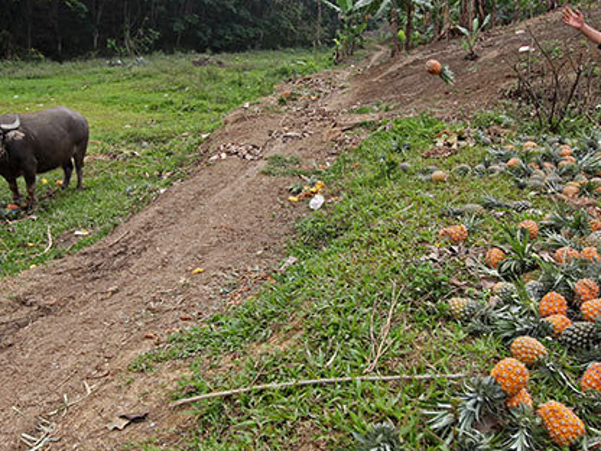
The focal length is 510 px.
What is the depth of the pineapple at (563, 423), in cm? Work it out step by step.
Edges: (543, 403), (577, 443)
Real span ≈ 24.1 cm
Apparent span = sqrt((577 - 543)^2 + (443 - 403)^2) = 52 px
Depth = focal length * real span / apparent span = 510 * 24.1 / 52 = 236.4 cm
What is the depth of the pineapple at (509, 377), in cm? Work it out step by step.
Edges: (500, 359), (521, 390)
Real span ≈ 18.2 cm
Apparent span = sqrt((521 - 500)^2 + (390 - 359)^2) = 37 px
Depth = focal length * real span / apparent span = 510 * 18.2 / 37 = 250.9 cm
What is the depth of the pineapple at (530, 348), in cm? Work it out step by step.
Edges: (511, 340), (545, 357)
Real span ≈ 20.1 cm
Apparent span = sqrt((545 - 511)^2 + (357 - 340)^2) = 38 px
Depth = focal length * real span / apparent span = 510 * 20.1 / 38 = 269.8 cm
